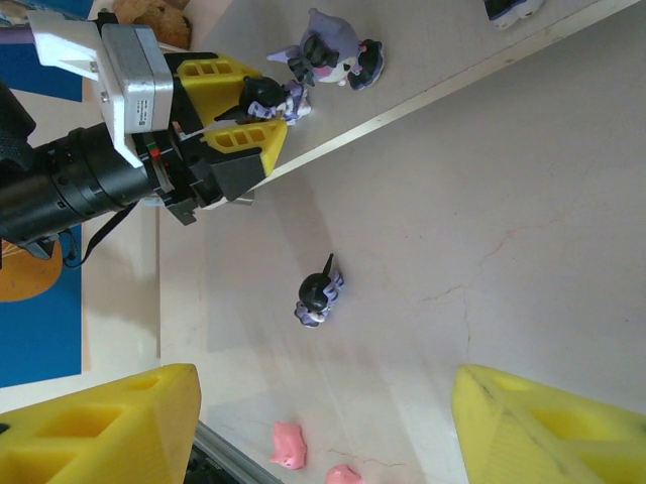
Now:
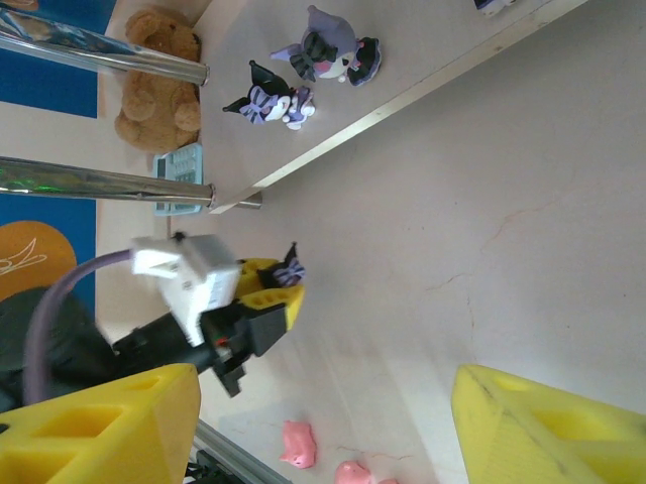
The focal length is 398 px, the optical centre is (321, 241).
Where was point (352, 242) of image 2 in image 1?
[347, 246]
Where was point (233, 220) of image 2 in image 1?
[224, 214]
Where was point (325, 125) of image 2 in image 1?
[323, 129]
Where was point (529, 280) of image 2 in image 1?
[529, 298]
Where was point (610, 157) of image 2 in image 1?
[617, 178]
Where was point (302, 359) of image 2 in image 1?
[293, 361]
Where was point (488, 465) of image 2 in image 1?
on the gripper
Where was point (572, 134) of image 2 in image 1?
[579, 151]
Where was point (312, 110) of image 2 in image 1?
[308, 111]
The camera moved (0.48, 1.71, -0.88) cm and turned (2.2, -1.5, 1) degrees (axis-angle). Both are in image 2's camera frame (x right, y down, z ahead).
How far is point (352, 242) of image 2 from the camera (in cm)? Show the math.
In image 1: (347, 246)
Lens distortion: small
Corrected for the turn = (347, 246) rotated by (-2.2, 1.5, -1) degrees = (358, 261)
Disparity in y = 261 - 242 = 19 px
Pixels from centre = 261 - 241 = 20 px
Depth = (focal length × move down - pixels from centre × move ahead) / disparity = (398 × 1.71 - 20 × (-0.88)) / 19 = (680.58 - (-17.6)) / 19 = 698.18 / 19 = 36.7 cm
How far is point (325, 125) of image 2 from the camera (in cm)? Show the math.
In image 1: (323, 129)
Lens distortion: small
Corrected for the turn = (323, 129) rotated by (-2.2, 1.5, -1) degrees = (332, 145)
Disparity in y = 145 - 125 = 20 px
Pixels from centre = 145 - 241 = -96 px
Depth = (focal length × move down - pixels from centre × move ahead) / disparity = (398 × 1.71 - (-96) × (-0.88)) / 20 = (680.58 - 84.48) / 20 = 596.1 / 20 = 29.8 cm
